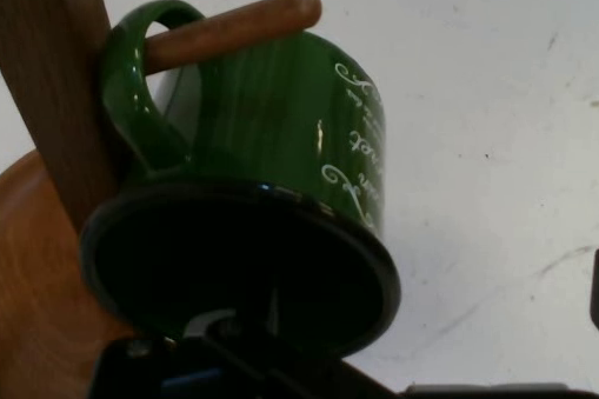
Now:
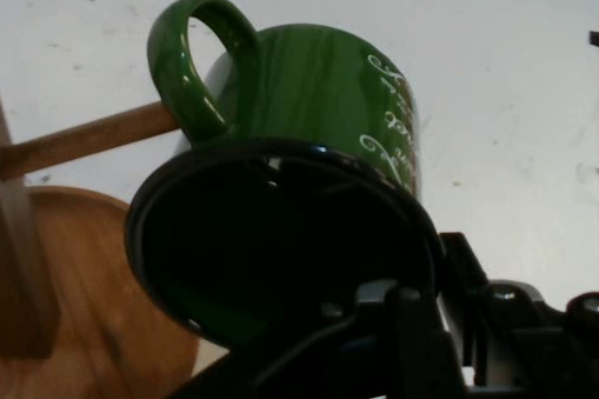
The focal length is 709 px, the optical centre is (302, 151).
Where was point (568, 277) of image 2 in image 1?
out of view
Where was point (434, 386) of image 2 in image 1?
on the gripper
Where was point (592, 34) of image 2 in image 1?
out of view
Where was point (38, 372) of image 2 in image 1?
hidden
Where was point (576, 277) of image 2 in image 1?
out of view
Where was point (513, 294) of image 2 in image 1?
on the gripper
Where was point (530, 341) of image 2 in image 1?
on the gripper
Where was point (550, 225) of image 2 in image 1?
out of view
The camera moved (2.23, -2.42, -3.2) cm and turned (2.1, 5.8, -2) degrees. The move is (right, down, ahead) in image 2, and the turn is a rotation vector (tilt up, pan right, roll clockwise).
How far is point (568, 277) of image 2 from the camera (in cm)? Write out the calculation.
Same point in image 1: out of view, so can't triangulate
Depth by eye: about 37.7 cm
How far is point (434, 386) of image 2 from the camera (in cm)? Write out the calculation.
Same point in image 1: it moves with the camera, so can't triangulate
Depth by eye: about 10.4 cm
